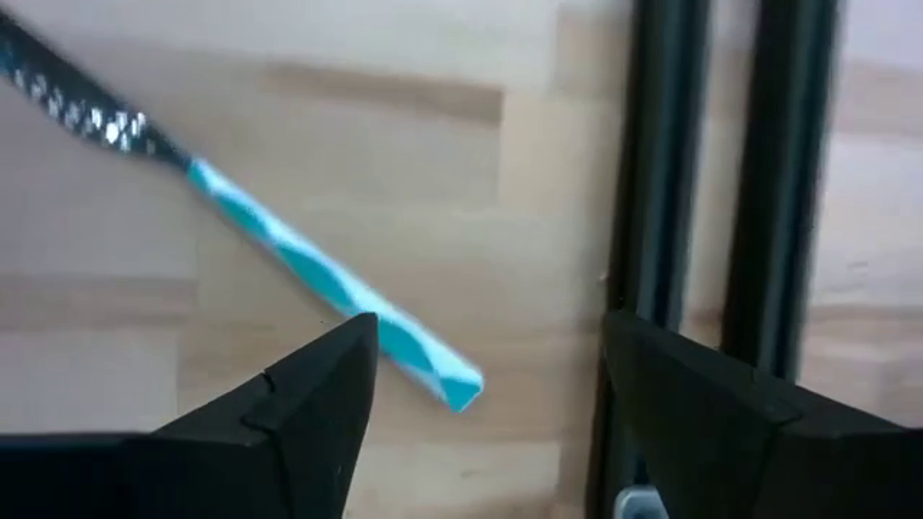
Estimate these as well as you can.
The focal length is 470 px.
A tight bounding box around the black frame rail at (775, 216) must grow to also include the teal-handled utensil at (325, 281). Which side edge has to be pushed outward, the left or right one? left
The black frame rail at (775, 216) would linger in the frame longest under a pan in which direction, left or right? right
